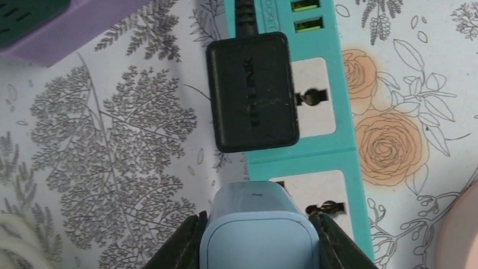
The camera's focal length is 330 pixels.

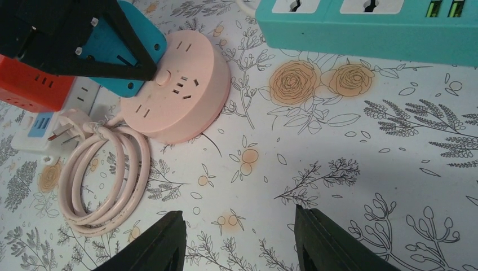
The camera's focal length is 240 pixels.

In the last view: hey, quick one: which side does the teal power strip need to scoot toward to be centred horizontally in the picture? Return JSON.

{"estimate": "left"}

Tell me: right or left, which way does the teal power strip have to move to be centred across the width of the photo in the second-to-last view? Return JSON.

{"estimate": "left"}

